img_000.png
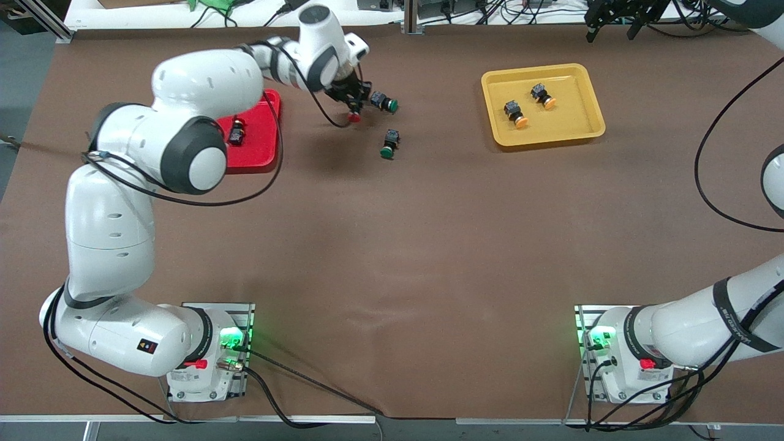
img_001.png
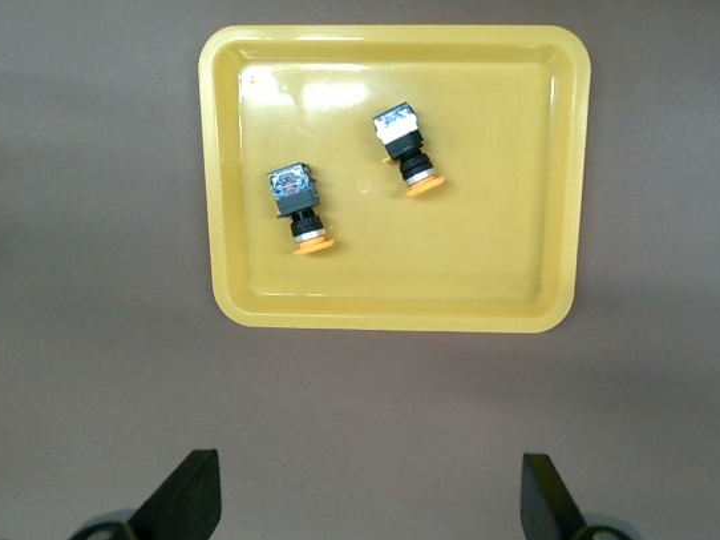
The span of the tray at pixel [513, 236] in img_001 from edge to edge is 33.4 centimetres.
